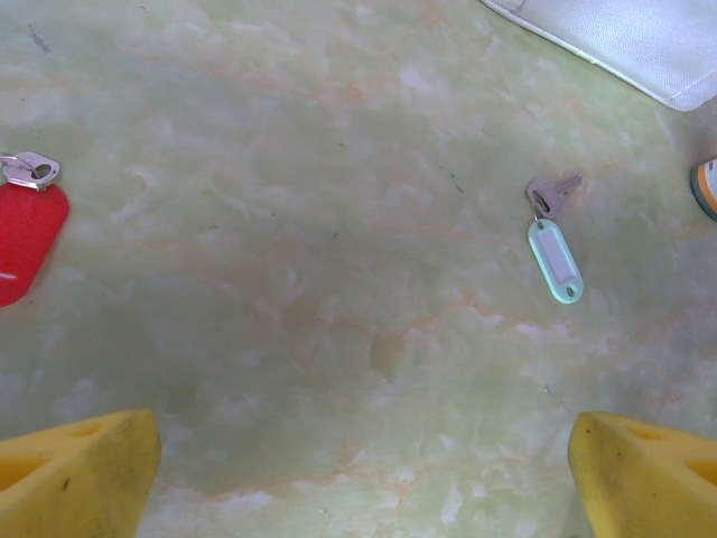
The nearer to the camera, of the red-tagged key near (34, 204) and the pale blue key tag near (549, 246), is the red-tagged key.
